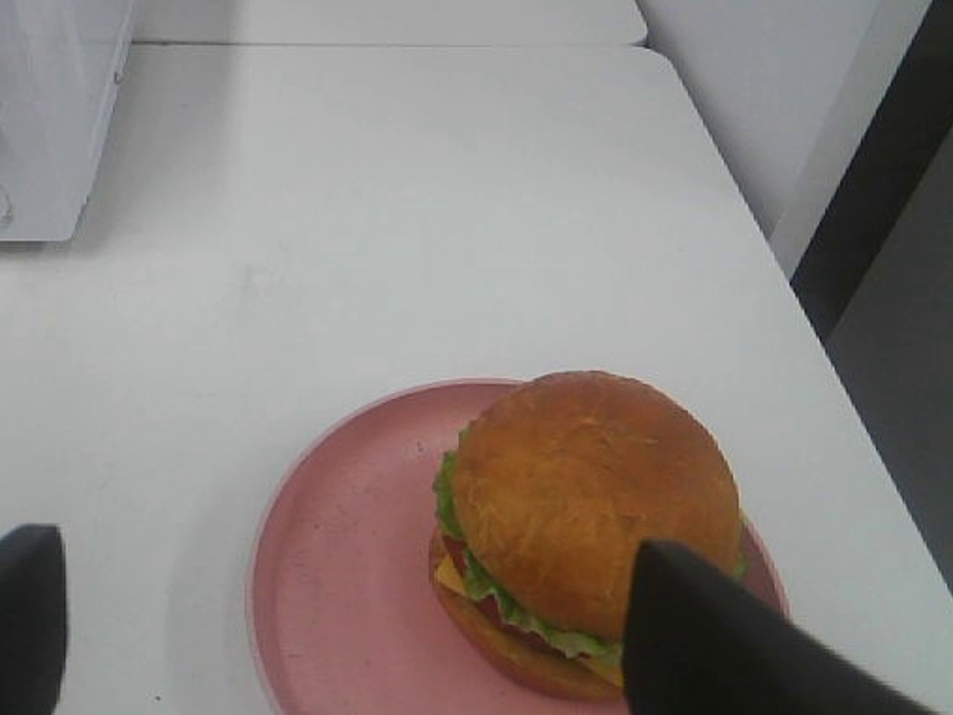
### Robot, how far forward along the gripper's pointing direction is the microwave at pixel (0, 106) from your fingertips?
14.7 in

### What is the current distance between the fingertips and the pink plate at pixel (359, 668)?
10.2 in

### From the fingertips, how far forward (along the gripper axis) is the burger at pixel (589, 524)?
6.5 in

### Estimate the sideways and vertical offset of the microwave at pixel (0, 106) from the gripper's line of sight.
6.5 in left, 0.8 in up

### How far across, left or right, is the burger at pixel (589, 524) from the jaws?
3.1 in right

